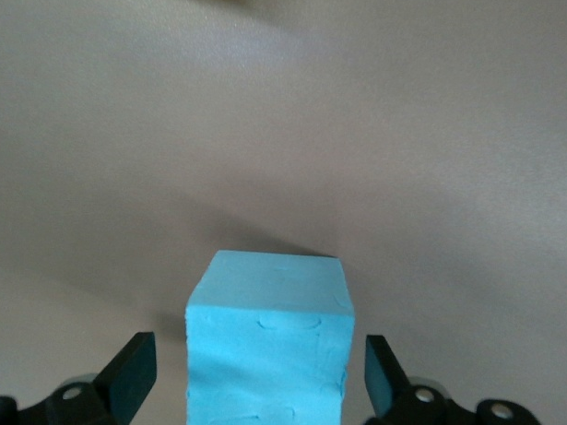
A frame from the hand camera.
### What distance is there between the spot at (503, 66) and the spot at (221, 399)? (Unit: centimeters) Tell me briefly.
The distance is about 18.3 centimetres.

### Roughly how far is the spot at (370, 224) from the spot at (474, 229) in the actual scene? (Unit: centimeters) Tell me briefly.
Roughly 5.1 centimetres.

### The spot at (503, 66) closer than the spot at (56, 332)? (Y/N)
Y

